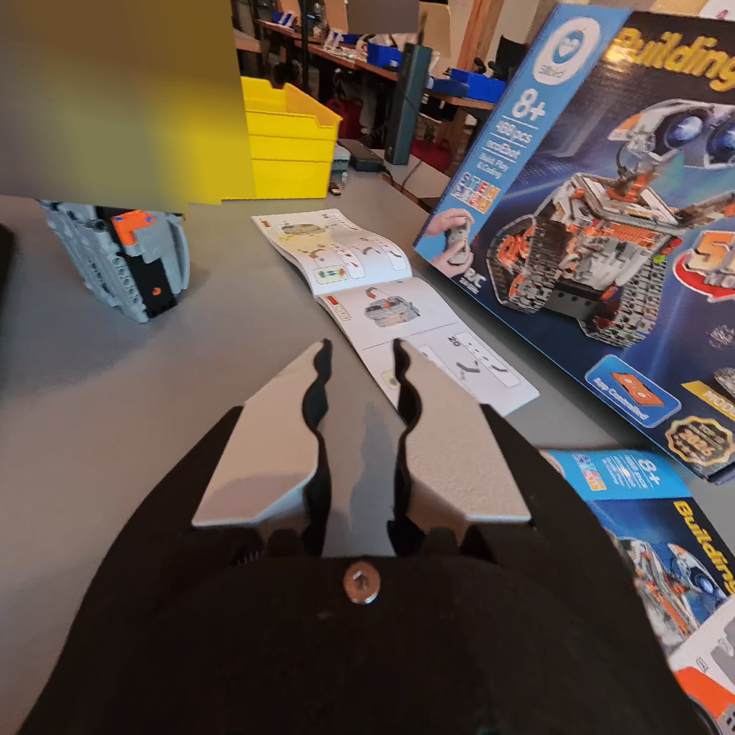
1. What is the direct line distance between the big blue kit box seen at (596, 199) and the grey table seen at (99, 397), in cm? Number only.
38.0
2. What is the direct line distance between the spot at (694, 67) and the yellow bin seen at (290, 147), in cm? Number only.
37.9
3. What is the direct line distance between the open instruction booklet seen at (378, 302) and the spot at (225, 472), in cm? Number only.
24.7
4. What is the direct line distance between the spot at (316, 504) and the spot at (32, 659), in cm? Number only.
14.9
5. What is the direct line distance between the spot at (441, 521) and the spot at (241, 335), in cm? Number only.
22.9
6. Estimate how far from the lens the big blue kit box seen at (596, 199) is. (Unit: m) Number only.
0.238
